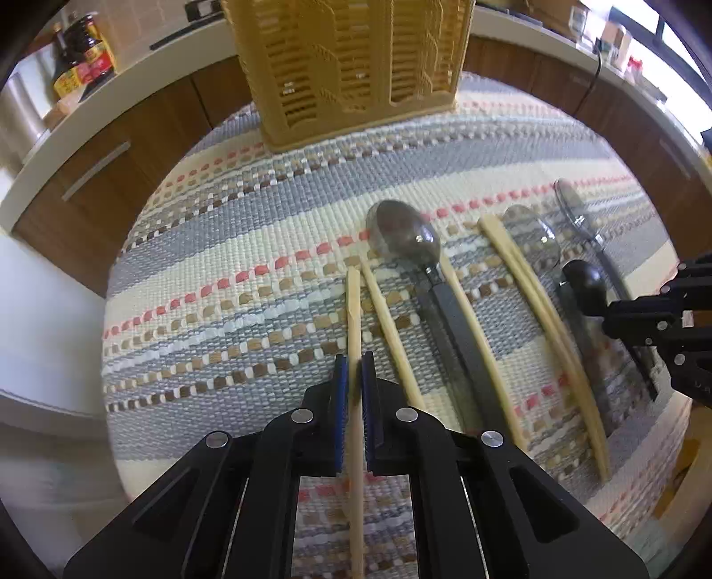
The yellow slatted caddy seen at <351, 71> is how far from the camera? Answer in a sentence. The yellow slatted caddy seen at <351, 71> sits about 145 mm away.
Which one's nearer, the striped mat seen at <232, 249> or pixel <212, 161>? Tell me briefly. Looks like the striped mat seen at <232, 249>.
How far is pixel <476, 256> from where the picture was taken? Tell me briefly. Approximately 152 mm.
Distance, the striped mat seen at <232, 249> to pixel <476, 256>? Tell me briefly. approx 152 mm
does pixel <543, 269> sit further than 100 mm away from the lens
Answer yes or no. Yes
